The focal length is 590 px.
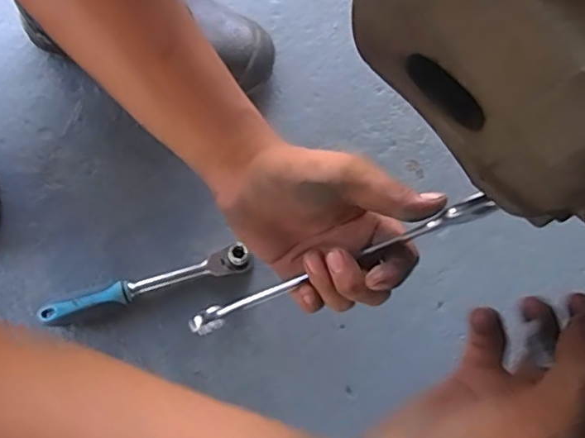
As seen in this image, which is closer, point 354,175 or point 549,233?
point 354,175

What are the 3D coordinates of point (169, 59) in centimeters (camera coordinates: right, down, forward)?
(-7.5, -9.7, 35.6)

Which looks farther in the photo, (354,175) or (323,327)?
(323,327)

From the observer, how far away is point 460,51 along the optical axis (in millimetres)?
184

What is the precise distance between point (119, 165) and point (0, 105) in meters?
0.167

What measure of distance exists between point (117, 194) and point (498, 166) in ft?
1.798

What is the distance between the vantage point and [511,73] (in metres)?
0.173

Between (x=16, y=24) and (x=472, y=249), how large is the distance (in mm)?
609

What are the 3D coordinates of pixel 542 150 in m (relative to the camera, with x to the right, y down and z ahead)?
(0.074, -0.020, 0.180)

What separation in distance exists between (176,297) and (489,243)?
361 mm

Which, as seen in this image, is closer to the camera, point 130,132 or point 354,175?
point 354,175

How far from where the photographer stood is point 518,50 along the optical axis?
0.546ft

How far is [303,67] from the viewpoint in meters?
0.726

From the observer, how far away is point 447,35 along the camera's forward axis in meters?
0.183

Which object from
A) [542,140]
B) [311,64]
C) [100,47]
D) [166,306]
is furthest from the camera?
[311,64]

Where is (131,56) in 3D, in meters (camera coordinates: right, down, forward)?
(-0.098, -0.099, 0.356)

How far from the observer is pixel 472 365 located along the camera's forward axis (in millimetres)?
306

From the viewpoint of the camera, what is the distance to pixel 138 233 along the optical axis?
679 mm

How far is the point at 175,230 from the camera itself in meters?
0.679

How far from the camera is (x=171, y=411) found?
0.820 feet

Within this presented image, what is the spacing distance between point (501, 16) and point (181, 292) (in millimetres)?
543

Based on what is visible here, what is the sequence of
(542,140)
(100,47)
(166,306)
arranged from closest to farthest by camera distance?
(542,140) < (100,47) < (166,306)

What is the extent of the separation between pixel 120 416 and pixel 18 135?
1.836 ft
